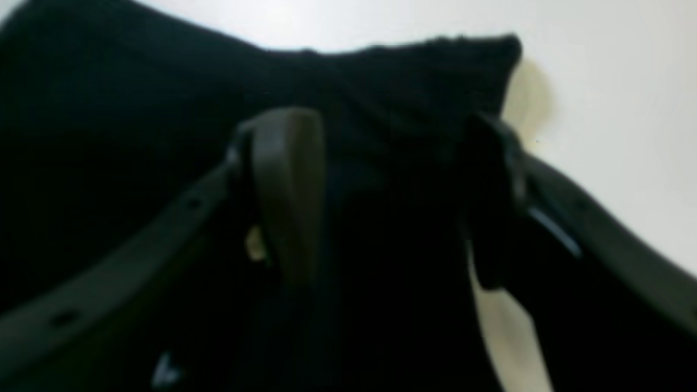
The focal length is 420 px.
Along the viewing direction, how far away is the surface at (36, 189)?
16.3cm

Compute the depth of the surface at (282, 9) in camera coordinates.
16.7cm

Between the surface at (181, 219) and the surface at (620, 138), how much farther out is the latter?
4.6cm

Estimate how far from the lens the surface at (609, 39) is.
12.8cm

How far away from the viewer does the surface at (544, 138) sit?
13.3cm

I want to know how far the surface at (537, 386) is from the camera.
11.9cm

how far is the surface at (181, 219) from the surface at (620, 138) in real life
12.9cm

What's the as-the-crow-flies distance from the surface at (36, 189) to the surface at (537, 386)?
18.3cm

